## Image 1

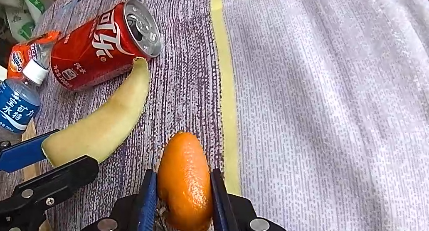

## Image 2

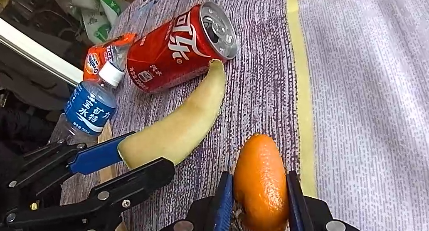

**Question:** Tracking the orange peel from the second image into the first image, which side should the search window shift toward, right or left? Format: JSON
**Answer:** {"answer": "left"}

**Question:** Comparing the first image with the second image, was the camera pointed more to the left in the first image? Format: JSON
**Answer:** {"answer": "no"}

